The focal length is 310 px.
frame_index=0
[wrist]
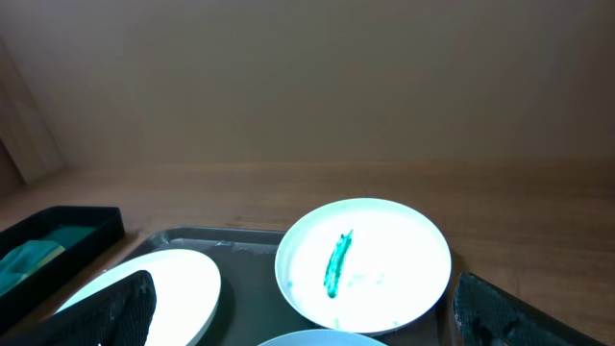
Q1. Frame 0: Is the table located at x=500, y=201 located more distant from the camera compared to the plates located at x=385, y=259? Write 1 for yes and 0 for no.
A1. 1

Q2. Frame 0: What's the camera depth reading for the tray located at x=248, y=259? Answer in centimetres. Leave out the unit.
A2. 40.0

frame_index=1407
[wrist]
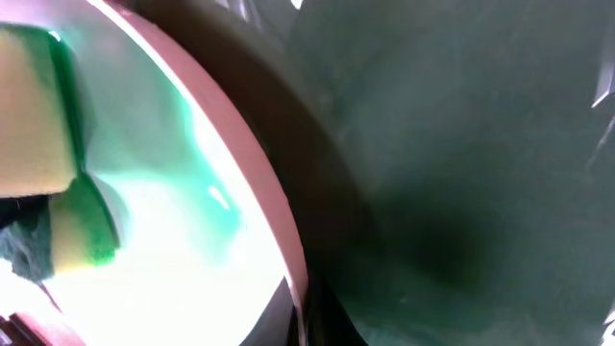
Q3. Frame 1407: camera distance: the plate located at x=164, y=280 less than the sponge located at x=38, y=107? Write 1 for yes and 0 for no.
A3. 0

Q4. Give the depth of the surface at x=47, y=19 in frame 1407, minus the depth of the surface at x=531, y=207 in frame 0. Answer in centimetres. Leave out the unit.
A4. -30.0

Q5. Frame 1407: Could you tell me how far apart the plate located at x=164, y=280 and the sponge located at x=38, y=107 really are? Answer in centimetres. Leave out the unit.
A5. 8.3

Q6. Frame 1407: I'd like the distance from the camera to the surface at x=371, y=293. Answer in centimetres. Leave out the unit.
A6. 9.0

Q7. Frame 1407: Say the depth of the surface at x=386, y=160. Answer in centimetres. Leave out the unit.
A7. 7.4

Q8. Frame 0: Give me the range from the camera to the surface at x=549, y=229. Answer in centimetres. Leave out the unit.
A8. 36.8

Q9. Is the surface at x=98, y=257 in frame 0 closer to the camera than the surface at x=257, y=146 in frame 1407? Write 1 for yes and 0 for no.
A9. 0

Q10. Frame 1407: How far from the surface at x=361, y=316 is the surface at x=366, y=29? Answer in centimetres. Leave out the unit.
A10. 7.9

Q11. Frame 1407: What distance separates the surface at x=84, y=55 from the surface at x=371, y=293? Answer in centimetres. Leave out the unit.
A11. 12.7

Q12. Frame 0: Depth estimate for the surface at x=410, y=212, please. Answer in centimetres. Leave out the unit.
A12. 37.7

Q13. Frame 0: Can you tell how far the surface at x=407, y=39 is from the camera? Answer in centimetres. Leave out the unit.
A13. 50.9

